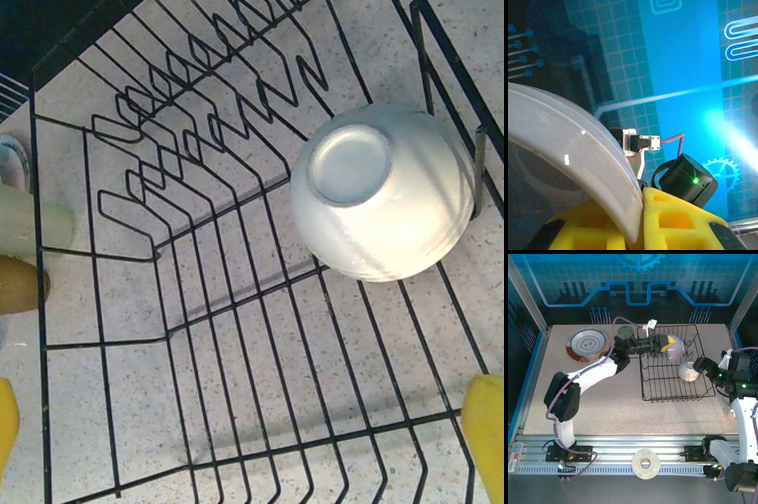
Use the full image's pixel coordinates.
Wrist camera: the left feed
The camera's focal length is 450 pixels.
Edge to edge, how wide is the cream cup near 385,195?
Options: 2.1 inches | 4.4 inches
4.4 inches
